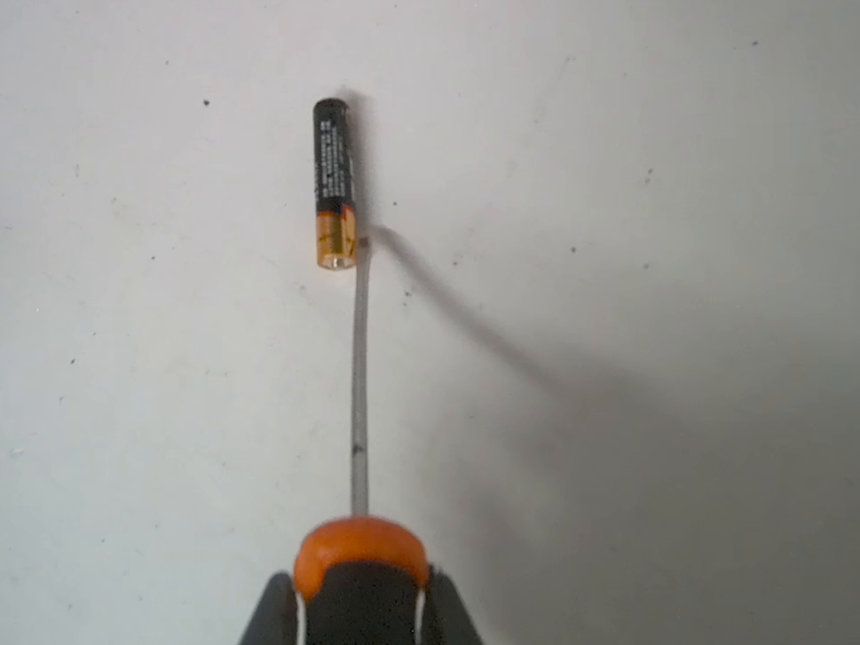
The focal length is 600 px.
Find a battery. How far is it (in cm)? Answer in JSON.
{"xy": [337, 213], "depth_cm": 15.0}
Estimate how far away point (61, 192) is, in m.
0.181
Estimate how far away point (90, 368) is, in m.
0.159
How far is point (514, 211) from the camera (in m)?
0.147
